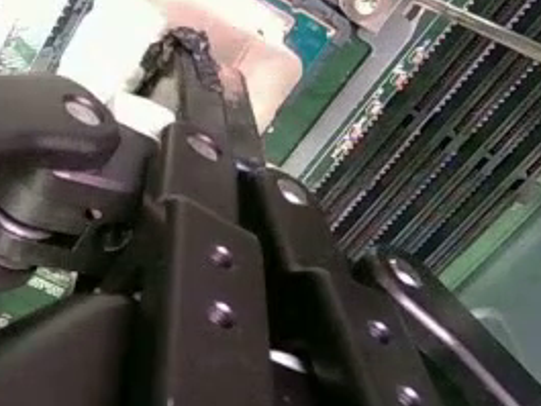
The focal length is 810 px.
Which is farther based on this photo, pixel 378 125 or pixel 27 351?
pixel 378 125

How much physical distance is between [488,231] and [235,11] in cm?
8.4

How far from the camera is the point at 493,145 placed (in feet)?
0.60

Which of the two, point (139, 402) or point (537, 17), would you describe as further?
point (537, 17)

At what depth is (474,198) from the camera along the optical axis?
193 mm

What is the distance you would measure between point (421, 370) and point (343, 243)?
0.316 ft

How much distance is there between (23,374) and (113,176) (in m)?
0.05

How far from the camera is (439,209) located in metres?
0.19

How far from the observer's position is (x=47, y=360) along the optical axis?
7.6 centimetres

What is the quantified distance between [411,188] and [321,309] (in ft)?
0.30

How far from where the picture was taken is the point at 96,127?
0.11 metres

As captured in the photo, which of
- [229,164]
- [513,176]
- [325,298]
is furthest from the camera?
[513,176]

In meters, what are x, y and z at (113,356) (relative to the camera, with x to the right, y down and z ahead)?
(-0.016, 0.016, 0.082)

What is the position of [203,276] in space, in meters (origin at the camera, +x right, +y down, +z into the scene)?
(-0.008, 0.008, 0.090)

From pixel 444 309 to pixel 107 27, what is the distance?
0.08 meters

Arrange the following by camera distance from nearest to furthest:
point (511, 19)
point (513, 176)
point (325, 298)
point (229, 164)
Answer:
point (325, 298), point (229, 164), point (511, 19), point (513, 176)

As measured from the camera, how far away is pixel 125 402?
0.248ft

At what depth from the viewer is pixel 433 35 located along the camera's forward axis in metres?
0.17

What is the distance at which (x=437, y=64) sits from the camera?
174mm

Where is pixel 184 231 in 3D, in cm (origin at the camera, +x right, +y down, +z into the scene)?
(-1.0, 0.3, 9.6)

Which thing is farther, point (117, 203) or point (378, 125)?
point (378, 125)

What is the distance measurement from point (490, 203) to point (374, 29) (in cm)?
5.5

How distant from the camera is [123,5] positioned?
150mm
